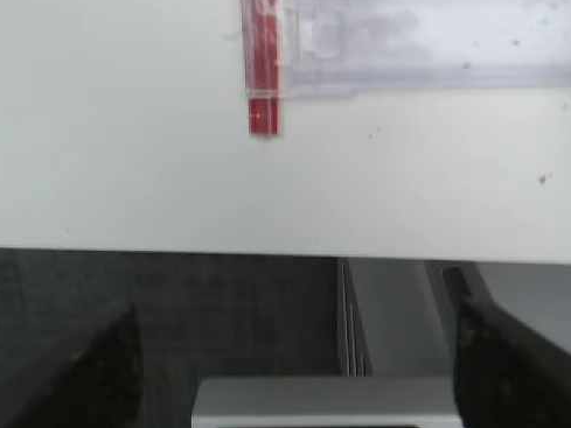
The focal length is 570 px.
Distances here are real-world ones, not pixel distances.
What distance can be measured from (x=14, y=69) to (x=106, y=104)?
34 millimetres

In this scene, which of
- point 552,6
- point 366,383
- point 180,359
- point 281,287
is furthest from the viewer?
point 180,359

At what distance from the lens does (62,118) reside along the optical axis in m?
0.209

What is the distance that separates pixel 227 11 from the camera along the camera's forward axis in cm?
19.0

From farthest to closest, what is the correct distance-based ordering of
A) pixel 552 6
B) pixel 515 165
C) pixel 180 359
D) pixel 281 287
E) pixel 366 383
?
pixel 180 359, pixel 281 287, pixel 366 383, pixel 515 165, pixel 552 6

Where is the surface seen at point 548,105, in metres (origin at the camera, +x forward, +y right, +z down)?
(0.193, 0.089, -0.037)

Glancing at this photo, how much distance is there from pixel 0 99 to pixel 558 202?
0.204m

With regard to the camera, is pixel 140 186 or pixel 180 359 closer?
pixel 140 186

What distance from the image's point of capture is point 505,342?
9.5 centimetres

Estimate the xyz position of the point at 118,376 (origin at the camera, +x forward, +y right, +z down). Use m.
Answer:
(0.108, -0.031, 0.030)

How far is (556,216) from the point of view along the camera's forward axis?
0.208 m

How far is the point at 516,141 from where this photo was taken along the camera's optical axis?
199mm

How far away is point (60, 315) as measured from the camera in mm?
1159

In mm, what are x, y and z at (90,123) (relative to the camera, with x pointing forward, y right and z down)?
(209, -71, -33)

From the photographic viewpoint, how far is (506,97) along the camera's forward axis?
0.193 meters

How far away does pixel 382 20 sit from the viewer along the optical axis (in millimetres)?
187

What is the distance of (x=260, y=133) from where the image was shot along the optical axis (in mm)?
205

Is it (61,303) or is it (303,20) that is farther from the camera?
(61,303)

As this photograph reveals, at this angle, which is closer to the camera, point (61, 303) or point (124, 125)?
point (124, 125)

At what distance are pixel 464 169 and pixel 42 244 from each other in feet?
0.543

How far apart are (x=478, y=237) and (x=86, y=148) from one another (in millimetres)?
149

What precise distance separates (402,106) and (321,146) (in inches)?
1.23
